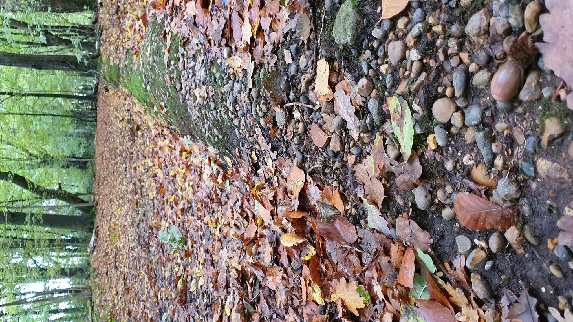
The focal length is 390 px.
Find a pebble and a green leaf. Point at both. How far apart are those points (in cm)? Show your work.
Pebble: pixel (485, 145), depth: about 27.4 cm
Green leaf: pixel (402, 125), depth: about 32.4 cm
Gap across the image: about 4.8 cm
Depth gap = 32.4 - 27.4 = 5.0 cm
Straight-line distance = sqrt(gap across the image^2 + depth gap^2) = sqrt(4.8^2 + 5.0^2) = 6.9 cm
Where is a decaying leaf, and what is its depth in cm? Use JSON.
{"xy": [482, 213], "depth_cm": 28.2}
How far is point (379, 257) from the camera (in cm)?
39.1
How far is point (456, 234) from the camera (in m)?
0.315
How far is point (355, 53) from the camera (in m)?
0.357
